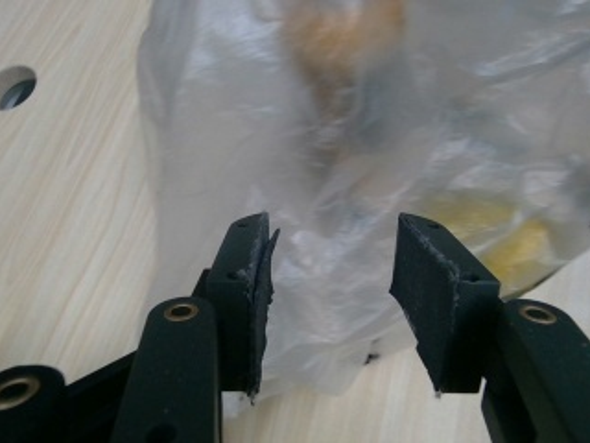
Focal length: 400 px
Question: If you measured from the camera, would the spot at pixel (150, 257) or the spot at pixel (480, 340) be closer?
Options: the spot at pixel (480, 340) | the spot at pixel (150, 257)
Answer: the spot at pixel (480, 340)

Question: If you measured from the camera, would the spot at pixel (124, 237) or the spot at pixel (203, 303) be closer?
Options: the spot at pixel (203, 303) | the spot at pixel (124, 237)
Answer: the spot at pixel (203, 303)

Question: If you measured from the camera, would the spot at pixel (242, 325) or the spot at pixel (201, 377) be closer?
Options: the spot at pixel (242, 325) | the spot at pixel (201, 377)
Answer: the spot at pixel (201, 377)

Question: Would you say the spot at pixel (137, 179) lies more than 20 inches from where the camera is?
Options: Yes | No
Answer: No

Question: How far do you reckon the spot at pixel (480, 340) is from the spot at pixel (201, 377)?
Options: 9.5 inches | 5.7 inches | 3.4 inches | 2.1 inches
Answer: 2.1 inches

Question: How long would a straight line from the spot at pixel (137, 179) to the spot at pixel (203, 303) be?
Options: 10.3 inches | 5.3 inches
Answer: 10.3 inches

